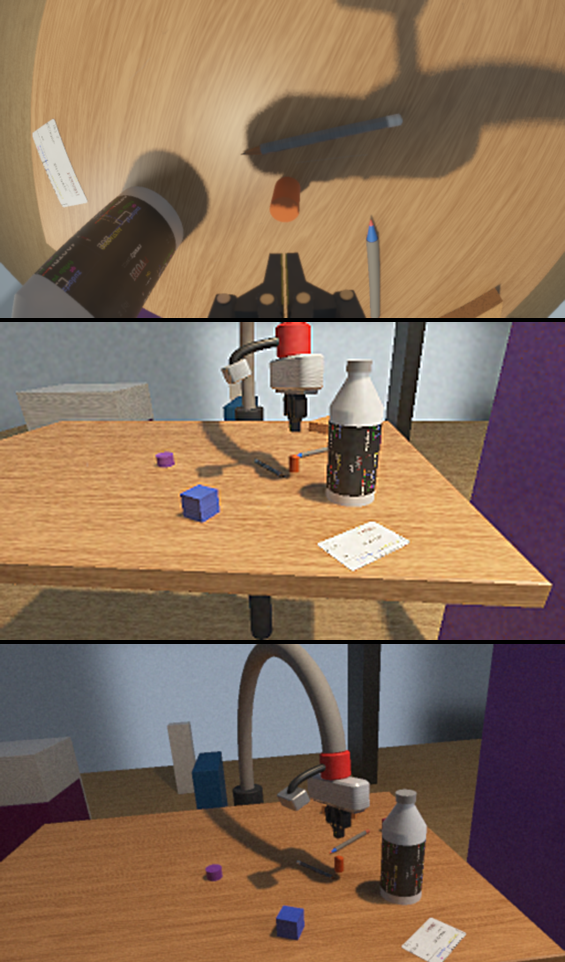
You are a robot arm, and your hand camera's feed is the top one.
<question>How far ahead along the tool axis is the cap located at x=285, y=200 from the TCP (cm)?</question>
<answer>Approx. 4.1 centimetres.</answer>
<question>How much should the end effector move right or left, up or down, and forward or back to get to the card located at x=58, y=165 (cm)?</question>
<answer>Left: 21.7 centimetres, up: 0.9 centimetres and forward: 8.9 centimetres.</answer>
<question>How far in front of the tool tip does the pen located at x=374, y=270 sit along the gripper's axis, ignoring sideways offset (cm)?</question>
<answer>Approx. 5.0 centimetres.</answer>
<question>What lateral offset do the fingertips have to make up to be aligned with the pencil located at x=327, y=134 (cm)?</question>
<answer>Right: 2.6 centimetres.</answer>
